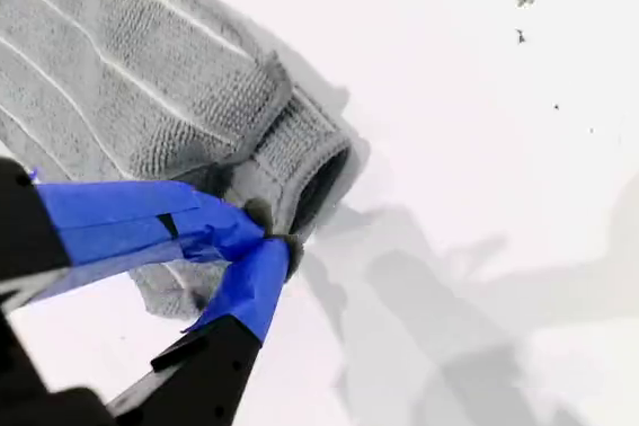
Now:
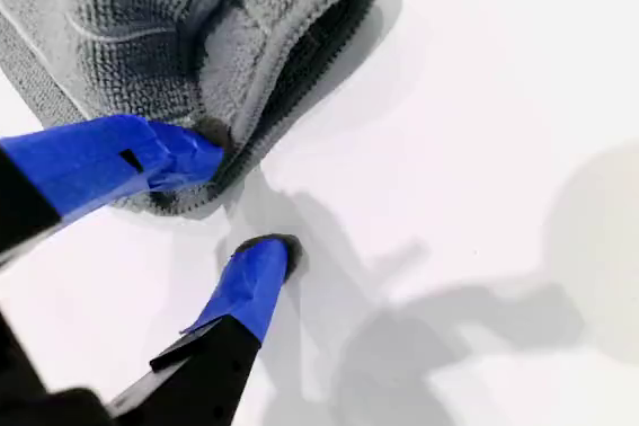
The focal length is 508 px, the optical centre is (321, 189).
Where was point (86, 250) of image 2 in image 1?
[146, 350]
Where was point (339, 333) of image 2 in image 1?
[365, 390]
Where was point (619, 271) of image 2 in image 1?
[560, 312]
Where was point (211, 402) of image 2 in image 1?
on the gripper
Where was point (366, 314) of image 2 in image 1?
[384, 372]
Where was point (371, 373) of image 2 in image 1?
[396, 420]
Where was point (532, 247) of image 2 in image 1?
[495, 303]
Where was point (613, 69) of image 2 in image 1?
[520, 171]
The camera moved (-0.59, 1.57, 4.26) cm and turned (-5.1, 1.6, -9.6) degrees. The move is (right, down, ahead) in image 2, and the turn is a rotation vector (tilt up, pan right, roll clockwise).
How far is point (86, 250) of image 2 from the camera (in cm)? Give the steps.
Same point in image 1: (146, 350)
Lens distortion: small
Corrected for the turn = (146, 350) rotated by (5.1, -1.6, 9.6) degrees = (113, 271)
Parallax in x = 113 - 86 = 27 px
Pixels from centre = 113 - 321 = -208 px
Depth = (focal length · move right - pixels from centre · move ahead) / parallax = (508 · (-0.59) - (-208) · 4.26) / 27 = (-299.72 - (-886.08)) / 27 = 586.36 / 27 = 21.7 cm
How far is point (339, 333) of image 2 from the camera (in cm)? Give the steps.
Same point in image 1: (365, 390)
Lens distortion: small
Corrected for the turn = (365, 390) rotated by (5.1, -1.6, 9.6) degrees = (320, 343)
Parallax in x = 320 - 339 = -19 px
Pixels from centre = 320 - 321 = -1 px
Depth = (focal length · move right - pixels from centre · move ahead) / parallax = (508 · (-0.59) - (-1) · 4.26) / (-19) = (-299.72 - (-4.26)) / (-19) = -295.46 / (-19) = 15.6 cm
